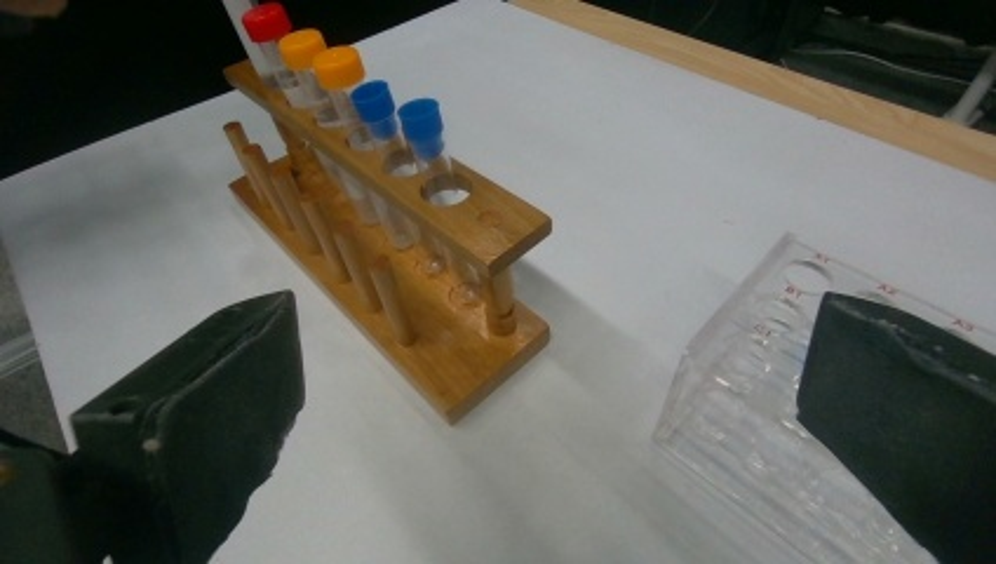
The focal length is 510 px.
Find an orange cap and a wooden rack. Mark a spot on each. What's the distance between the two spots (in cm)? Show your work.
Orange cap: at (341, 74), depth ~ 21.9 cm
Wooden rack: at (445, 320), depth ~ 26.1 cm
Offset across the image ~ 11.6 cm
Depth offset = 26.1 - 21.9 = 4.2 cm
Straight-line distance = sqrt(offset across the image**2 + depth offset**2) = sqrt(11.6**2 + 4.2**2) = 12.3 cm
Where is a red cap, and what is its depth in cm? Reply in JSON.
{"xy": [264, 31], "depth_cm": 24.8}
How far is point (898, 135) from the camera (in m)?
0.397
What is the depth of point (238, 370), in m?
0.066
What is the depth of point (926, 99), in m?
1.446
